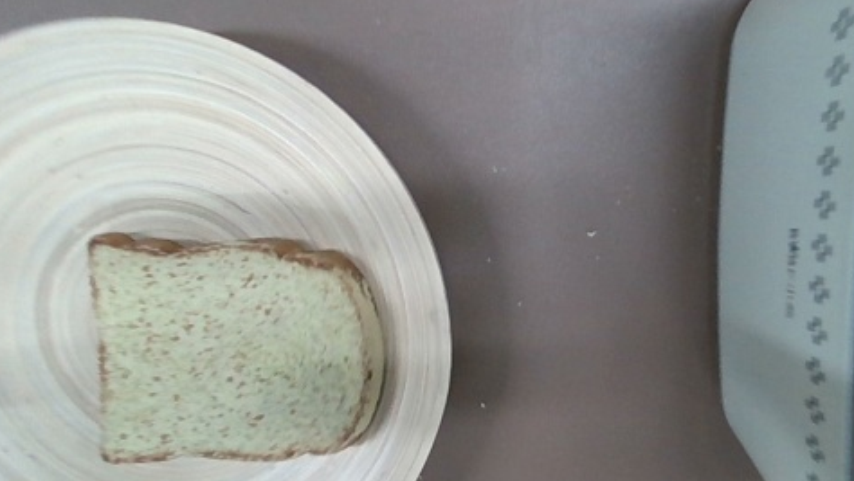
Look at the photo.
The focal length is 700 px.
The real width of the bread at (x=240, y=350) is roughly 14.9 cm.
